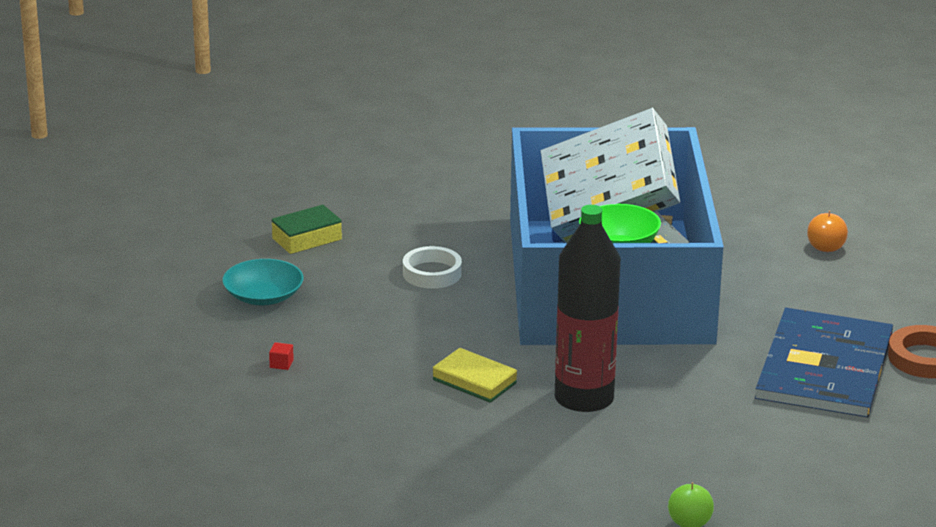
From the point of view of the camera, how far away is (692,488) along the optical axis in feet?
10.636

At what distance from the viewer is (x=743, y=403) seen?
11.593 feet

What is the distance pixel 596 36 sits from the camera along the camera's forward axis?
4.663 m

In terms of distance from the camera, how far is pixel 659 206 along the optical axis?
3.774m

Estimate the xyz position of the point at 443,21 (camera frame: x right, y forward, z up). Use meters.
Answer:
(-0.048, 4.719, 0.473)

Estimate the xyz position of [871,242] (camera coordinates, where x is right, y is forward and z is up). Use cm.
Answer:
(66.3, 396.1, 3.4)

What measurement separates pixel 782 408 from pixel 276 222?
910 mm

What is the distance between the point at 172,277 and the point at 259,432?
18.77 inches

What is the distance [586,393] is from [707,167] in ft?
2.686

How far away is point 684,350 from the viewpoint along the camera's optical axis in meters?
3.662

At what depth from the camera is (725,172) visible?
4.174 m

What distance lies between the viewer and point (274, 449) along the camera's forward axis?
11.215ft

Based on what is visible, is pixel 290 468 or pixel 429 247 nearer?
pixel 290 468

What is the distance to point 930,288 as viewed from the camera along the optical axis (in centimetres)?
383.1

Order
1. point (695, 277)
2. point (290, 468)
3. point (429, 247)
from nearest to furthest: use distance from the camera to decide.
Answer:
point (290, 468) → point (695, 277) → point (429, 247)

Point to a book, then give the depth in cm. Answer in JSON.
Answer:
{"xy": [825, 362], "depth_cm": 360.1}

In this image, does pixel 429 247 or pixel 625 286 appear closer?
pixel 625 286

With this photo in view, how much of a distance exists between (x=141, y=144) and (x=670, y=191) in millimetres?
1024
